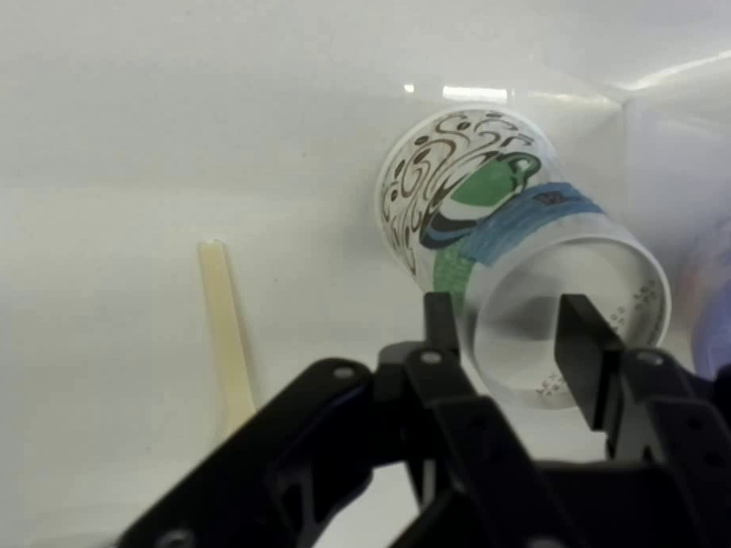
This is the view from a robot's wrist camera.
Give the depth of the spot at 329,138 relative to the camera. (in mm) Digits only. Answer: 249
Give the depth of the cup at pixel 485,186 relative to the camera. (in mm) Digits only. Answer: 184
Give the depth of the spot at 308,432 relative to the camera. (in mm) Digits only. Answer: 102
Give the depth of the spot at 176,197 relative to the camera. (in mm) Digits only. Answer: 253
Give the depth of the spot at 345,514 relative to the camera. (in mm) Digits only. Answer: 345
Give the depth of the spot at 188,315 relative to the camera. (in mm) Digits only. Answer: 278
